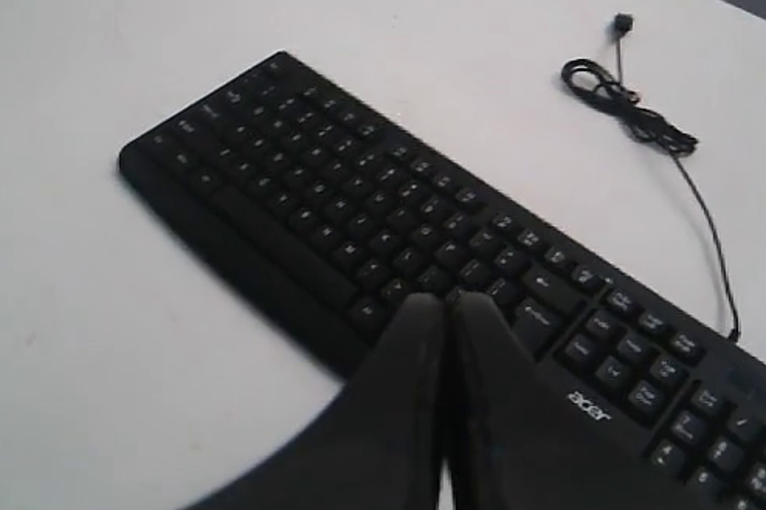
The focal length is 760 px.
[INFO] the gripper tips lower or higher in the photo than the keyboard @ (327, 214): lower
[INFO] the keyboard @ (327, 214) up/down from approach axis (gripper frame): 10.5 cm down
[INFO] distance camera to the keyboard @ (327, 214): 45.2 cm
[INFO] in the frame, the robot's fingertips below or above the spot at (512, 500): above
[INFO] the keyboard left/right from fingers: 6.1 cm left
